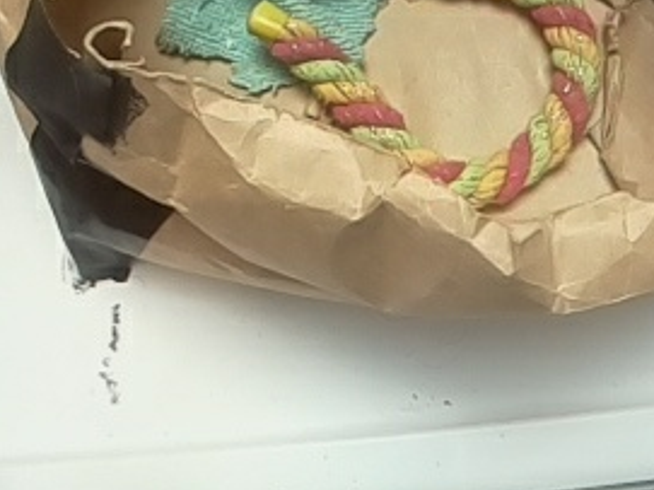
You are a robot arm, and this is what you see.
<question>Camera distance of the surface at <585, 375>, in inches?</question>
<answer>10.9 inches or so.</answer>
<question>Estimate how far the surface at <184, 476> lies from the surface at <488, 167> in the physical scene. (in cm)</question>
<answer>15.4 centimeters</answer>
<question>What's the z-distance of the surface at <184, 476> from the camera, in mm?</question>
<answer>The depth is 282 millimeters.</answer>
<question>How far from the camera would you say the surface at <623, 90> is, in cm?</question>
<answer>The depth is 29.0 centimeters.</answer>
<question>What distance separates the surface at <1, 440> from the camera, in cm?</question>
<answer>Looks like 28.9 centimeters.</answer>
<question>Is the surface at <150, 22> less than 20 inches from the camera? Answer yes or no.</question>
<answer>yes</answer>
